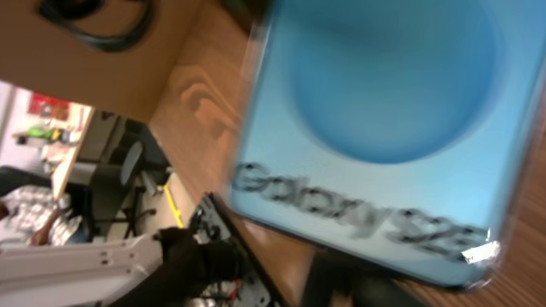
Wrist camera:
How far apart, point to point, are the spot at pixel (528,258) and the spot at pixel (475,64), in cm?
approx 27.9 cm
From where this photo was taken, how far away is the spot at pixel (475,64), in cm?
The spot at pixel (475,64) sits about 6.7 cm away.
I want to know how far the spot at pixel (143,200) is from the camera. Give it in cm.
The camera is 246.9 cm from the spot at pixel (143,200).
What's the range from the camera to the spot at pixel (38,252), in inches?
I'd say 10.4 in.
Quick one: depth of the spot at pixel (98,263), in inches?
That's 11.4 in.
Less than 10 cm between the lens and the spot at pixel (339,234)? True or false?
True.
